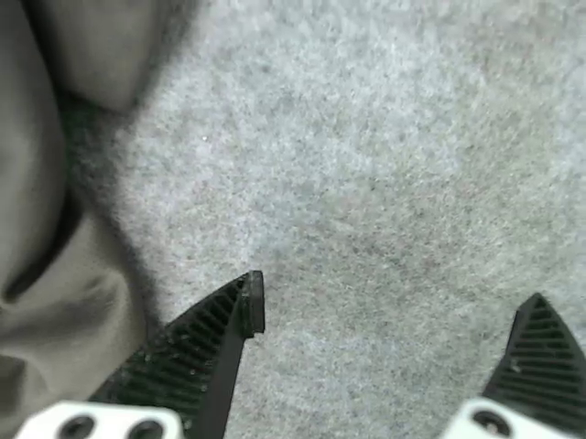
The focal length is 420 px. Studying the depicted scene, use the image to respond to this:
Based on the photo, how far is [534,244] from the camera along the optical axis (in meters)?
0.140

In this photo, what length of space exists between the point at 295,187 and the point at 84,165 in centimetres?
6.3

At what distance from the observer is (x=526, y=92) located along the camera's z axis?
12.8 centimetres

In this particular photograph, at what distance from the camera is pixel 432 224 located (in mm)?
135

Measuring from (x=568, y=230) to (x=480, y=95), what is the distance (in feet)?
0.184

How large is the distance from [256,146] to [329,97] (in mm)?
26

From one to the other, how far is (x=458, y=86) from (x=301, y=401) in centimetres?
11.6

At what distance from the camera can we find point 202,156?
12.5 cm

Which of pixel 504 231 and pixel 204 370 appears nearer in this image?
pixel 204 370

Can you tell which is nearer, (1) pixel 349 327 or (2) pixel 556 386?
(2) pixel 556 386

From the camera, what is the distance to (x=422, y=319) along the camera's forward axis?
0.471 feet

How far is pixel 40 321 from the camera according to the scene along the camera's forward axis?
0.398ft

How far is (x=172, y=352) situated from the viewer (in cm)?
9.2

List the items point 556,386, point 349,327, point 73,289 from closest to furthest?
point 556,386 < point 73,289 < point 349,327

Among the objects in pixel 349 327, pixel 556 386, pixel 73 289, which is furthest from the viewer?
pixel 349 327

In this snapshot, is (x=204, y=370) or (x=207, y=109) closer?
(x=204, y=370)

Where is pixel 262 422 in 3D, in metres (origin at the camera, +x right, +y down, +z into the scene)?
(-0.007, 0.074, 0.148)

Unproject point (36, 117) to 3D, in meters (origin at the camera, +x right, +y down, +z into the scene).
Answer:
(-0.056, -0.022, 0.095)

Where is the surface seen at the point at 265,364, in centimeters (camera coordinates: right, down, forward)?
(-0.6, 5.1, 14.3)

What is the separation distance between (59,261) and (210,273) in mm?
43

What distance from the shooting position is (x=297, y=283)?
0.448 feet

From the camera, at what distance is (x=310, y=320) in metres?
0.140

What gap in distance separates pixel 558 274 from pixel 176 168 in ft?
0.435
